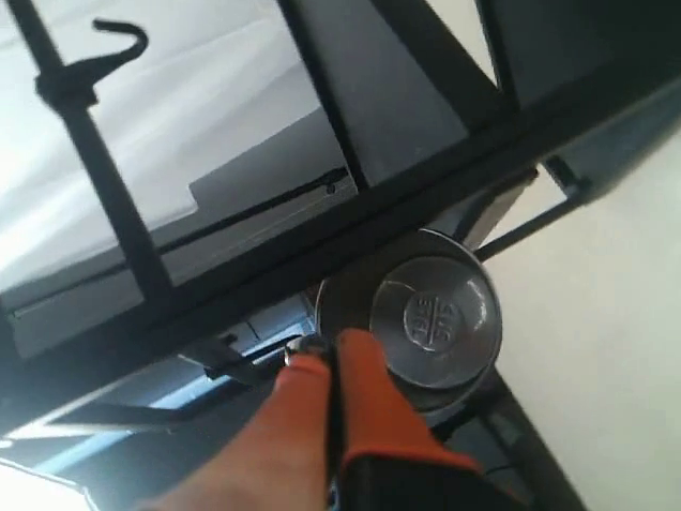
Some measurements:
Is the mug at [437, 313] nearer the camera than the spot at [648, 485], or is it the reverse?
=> the mug at [437, 313]
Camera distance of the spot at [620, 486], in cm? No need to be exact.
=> 68 centimeters
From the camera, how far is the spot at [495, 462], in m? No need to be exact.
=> 1.68 meters
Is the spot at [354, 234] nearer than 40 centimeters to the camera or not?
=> yes
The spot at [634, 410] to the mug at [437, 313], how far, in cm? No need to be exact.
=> 45 centimeters
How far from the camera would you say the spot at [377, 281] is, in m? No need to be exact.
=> 0.25 meters
